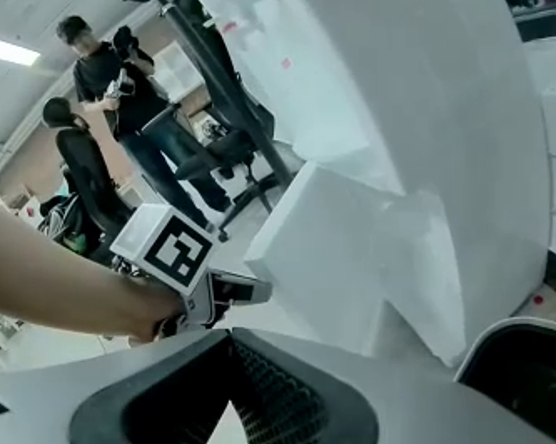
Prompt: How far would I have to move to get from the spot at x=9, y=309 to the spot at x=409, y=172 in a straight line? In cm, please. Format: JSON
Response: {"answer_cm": 38.3}

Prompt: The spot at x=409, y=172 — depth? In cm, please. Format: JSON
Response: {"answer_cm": 23.6}

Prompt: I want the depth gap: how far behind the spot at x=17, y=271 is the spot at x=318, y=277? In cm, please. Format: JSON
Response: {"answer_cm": 23.6}

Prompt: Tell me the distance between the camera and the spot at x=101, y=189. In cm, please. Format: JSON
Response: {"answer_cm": 105.4}

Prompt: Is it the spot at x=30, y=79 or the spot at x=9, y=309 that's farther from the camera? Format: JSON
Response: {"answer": "spot at x=30, y=79"}

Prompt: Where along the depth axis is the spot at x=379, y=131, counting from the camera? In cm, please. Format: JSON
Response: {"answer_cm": 21.5}

